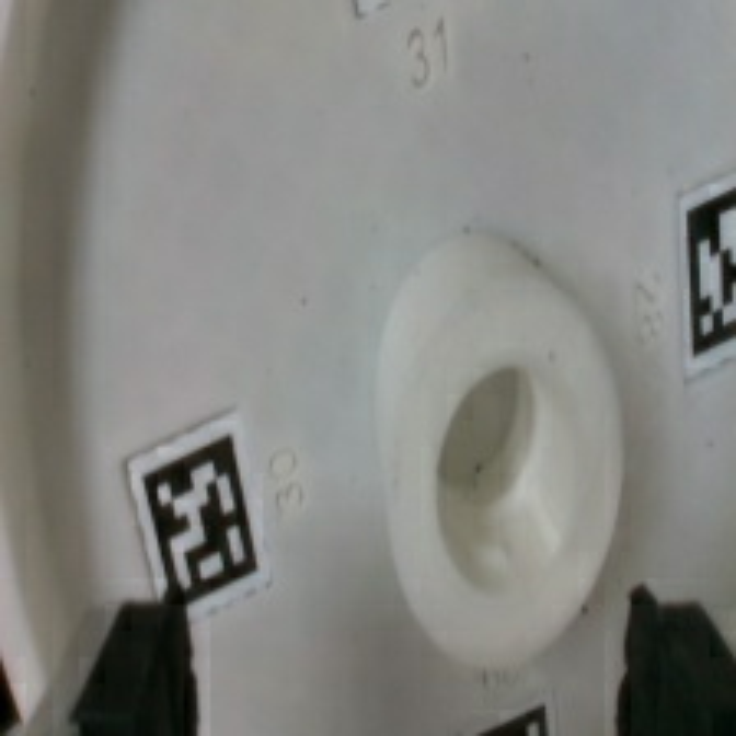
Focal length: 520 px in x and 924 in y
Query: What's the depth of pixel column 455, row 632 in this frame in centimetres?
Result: 9.9 cm
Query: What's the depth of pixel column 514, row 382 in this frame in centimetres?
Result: 11.8 cm
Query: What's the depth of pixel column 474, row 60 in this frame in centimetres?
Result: 10.8 cm
